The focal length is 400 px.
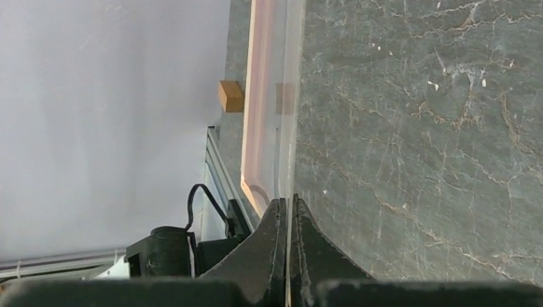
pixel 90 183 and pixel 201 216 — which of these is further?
pixel 201 216

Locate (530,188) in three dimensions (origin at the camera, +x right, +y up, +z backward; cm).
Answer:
(11.0, -1.5, -16.4)

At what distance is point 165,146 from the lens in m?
0.78

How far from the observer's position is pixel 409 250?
0.788ft

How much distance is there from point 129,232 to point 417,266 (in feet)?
2.41

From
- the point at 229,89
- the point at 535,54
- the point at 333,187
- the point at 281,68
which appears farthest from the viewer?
the point at 229,89

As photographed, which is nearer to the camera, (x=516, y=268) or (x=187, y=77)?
(x=516, y=268)

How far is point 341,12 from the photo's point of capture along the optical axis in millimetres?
305

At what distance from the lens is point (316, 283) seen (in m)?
0.07

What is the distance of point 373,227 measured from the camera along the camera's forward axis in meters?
0.28

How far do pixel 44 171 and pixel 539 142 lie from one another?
0.77 metres

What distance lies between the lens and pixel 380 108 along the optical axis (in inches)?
10.32

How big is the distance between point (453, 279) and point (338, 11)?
0.21 m

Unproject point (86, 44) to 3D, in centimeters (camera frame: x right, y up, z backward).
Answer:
(-28.8, 17.1, -64.7)

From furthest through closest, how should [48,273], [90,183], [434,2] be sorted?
[48,273], [90,183], [434,2]

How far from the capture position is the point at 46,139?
70.4cm

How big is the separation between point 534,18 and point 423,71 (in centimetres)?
6.8

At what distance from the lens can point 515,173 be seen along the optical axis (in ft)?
0.56

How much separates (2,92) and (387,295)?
2.479ft

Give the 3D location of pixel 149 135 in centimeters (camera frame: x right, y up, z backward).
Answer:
(-22.3, 3.2, -75.7)

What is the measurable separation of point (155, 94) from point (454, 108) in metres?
0.60

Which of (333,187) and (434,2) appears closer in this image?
(434,2)

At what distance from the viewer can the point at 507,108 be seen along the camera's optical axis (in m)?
0.17
